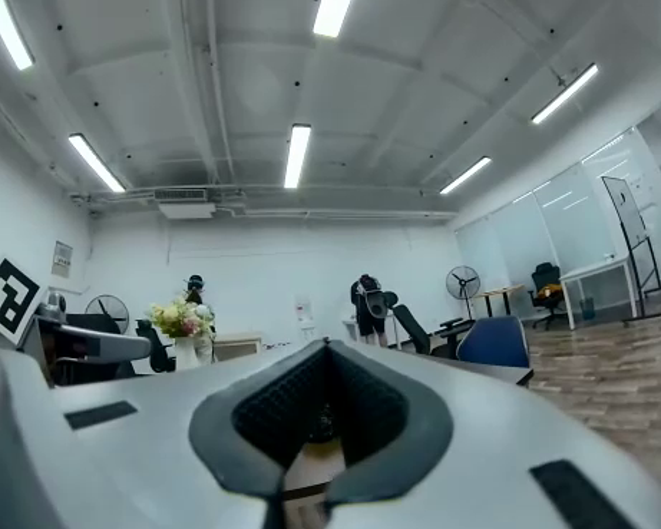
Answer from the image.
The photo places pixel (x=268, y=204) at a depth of 3.89 metres.
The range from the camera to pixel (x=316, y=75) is 1.99 metres.
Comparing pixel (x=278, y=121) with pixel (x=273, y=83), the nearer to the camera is pixel (x=273, y=83).
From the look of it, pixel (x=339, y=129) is 2.99 metres from the camera.
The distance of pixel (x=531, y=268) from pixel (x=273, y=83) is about 5.06 metres.
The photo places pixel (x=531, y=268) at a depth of 3.13 metres.
